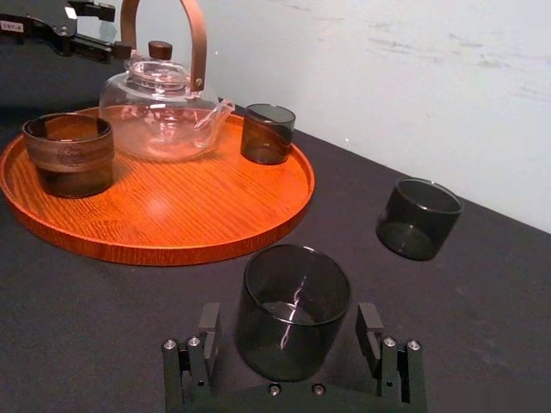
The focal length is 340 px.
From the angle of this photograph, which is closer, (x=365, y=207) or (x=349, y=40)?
(x=365, y=207)

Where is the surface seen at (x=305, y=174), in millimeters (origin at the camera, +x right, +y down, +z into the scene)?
(36, -49, 439)

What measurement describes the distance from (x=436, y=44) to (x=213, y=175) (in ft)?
1.10

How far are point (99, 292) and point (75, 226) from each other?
7.8 centimetres

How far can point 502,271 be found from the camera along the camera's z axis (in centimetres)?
34.5

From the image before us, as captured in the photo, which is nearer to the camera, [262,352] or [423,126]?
[262,352]

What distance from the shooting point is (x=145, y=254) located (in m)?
0.26

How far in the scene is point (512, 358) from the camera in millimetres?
253

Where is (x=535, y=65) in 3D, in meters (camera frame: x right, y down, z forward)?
(0.301, -0.170, 0.391)

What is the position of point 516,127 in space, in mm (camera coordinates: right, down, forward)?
(302, -106, 423)

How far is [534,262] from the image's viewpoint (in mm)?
369

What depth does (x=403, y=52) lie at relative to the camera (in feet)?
1.52

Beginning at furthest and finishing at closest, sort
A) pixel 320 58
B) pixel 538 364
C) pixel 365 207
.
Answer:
pixel 320 58 → pixel 365 207 → pixel 538 364

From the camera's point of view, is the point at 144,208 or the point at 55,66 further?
the point at 55,66

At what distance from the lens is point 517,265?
1.176 feet

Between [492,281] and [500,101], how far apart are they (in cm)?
23.9

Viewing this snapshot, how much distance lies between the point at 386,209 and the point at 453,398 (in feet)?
0.59

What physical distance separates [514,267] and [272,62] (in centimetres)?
47.0

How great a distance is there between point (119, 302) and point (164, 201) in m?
0.13

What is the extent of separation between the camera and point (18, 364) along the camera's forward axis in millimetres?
190

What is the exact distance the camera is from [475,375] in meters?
0.23

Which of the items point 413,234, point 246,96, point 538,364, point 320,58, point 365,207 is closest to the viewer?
point 538,364

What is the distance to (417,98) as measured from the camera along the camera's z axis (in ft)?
1.56
